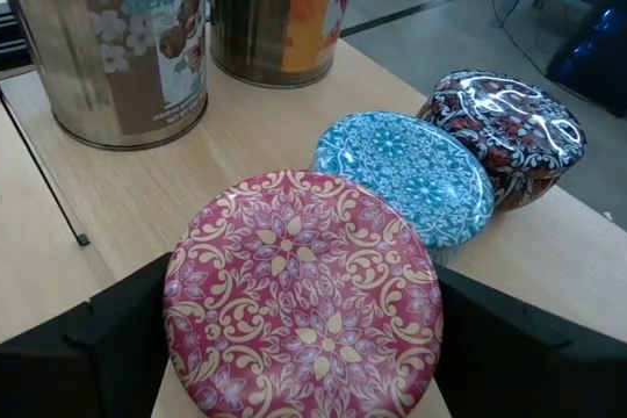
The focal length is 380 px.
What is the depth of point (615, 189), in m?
1.616
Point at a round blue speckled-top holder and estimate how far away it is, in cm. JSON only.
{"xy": [382, 149], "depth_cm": 13.0}
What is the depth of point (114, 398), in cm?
6.7
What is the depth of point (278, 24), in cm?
18.8
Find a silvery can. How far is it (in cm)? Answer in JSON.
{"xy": [116, 48], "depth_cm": 13.8}
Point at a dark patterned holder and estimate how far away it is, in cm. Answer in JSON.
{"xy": [521, 132], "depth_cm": 14.4}
